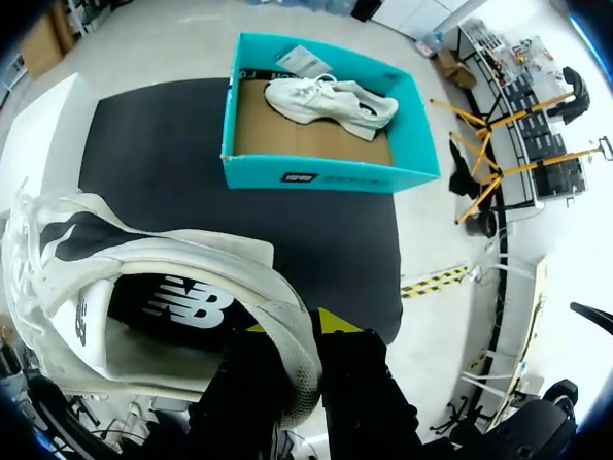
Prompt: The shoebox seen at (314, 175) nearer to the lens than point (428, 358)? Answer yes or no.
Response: yes

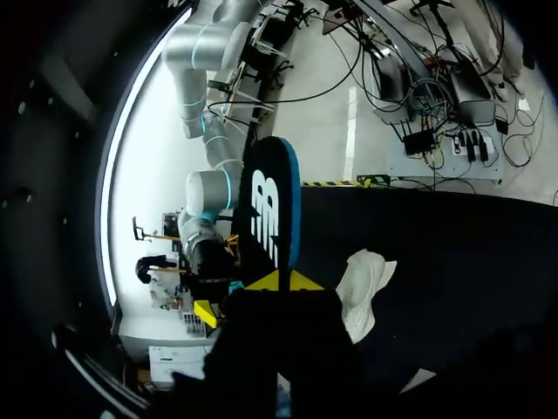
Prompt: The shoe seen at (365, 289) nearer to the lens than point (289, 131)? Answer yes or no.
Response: yes

